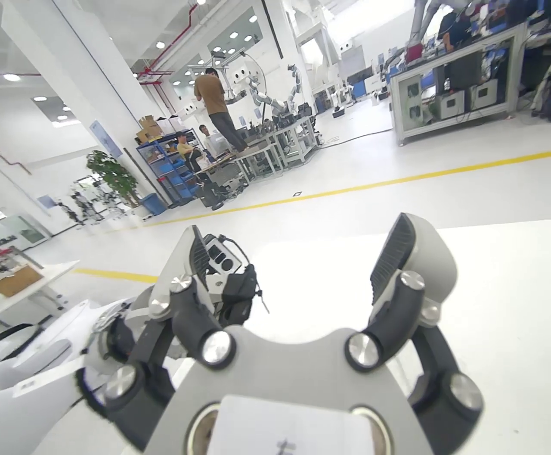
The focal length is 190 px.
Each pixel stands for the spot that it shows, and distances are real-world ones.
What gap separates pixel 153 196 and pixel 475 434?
17.956 ft

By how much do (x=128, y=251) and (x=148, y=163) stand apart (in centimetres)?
199.3

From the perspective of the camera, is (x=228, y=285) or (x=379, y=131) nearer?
(x=228, y=285)

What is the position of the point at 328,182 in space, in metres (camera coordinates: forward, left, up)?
(2.739, -0.519, 0.430)

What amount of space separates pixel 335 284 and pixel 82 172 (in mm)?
7242

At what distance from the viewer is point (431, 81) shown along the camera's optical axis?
2.801 meters

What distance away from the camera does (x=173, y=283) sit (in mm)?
80

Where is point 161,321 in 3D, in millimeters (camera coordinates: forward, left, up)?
(74, 50, -42)

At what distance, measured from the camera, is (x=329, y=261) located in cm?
53.7

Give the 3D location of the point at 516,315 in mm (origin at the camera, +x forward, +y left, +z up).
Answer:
(294, -346, -158)

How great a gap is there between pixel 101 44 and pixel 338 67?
532.6cm

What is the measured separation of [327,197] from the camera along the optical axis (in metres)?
2.366

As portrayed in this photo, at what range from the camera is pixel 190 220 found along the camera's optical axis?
3.524 meters

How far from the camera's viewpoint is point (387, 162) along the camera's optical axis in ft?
8.553

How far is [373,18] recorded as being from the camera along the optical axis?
15.257 feet

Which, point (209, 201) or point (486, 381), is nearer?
point (486, 381)

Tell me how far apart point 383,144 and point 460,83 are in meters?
1.117

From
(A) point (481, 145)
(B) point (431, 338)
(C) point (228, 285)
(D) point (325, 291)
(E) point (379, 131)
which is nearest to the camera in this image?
(B) point (431, 338)

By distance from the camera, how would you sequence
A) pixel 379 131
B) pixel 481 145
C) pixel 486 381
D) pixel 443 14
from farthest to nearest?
pixel 379 131
pixel 443 14
pixel 481 145
pixel 486 381

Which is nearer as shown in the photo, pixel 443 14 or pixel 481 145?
pixel 481 145

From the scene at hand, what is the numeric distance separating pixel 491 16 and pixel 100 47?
623.8 cm

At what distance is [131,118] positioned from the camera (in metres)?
4.017

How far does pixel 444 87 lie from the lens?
2.678 m
